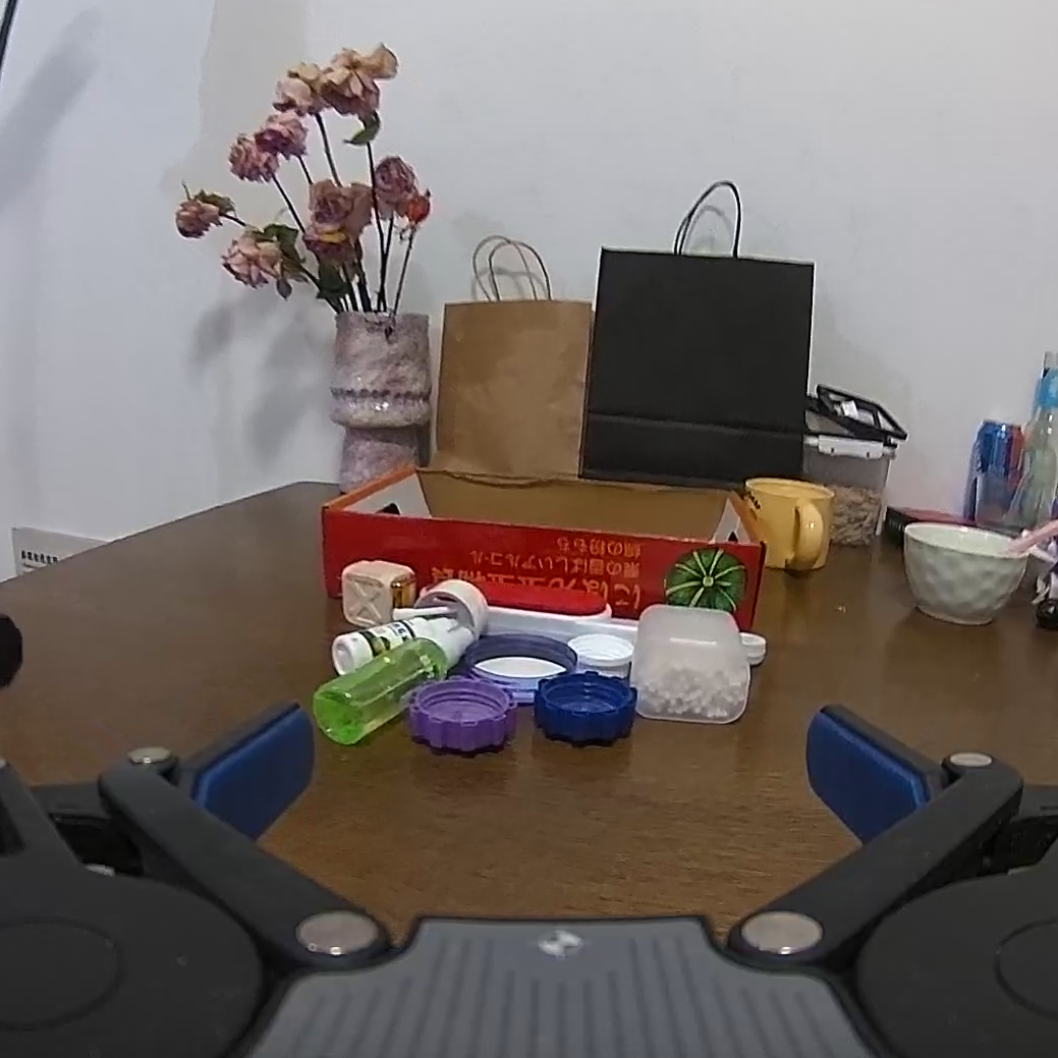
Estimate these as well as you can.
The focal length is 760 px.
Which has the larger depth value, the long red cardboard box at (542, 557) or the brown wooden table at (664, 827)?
the long red cardboard box
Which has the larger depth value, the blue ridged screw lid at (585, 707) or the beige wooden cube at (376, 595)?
the beige wooden cube
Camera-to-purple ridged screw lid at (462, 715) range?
approximately 36cm
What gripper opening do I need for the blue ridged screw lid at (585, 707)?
approximately 5cm
